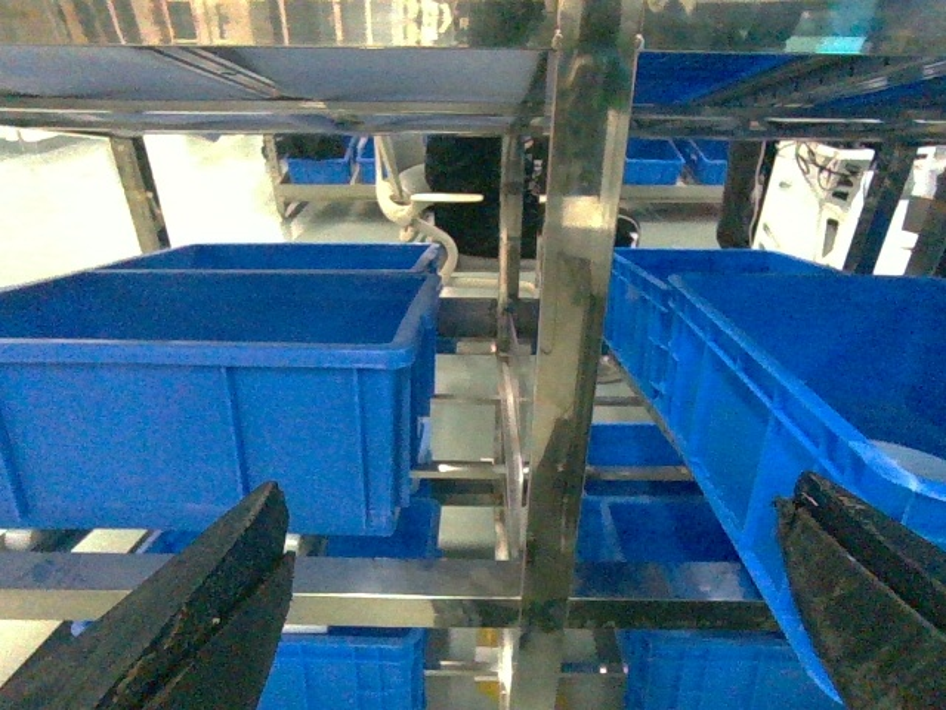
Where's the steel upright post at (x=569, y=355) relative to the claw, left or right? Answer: right
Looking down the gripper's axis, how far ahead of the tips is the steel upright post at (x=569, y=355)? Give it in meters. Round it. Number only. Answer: 0.24
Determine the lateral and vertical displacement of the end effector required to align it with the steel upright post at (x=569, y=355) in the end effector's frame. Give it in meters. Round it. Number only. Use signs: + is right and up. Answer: (0.04, -0.10)
